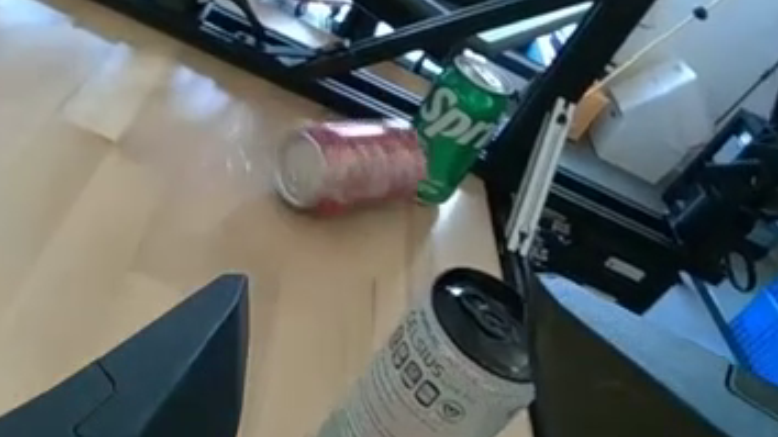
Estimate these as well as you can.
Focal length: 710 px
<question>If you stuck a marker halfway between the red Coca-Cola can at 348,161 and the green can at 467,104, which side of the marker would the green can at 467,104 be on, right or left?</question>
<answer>right</answer>
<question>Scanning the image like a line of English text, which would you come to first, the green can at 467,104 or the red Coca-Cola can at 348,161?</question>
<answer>the red Coca-Cola can</answer>
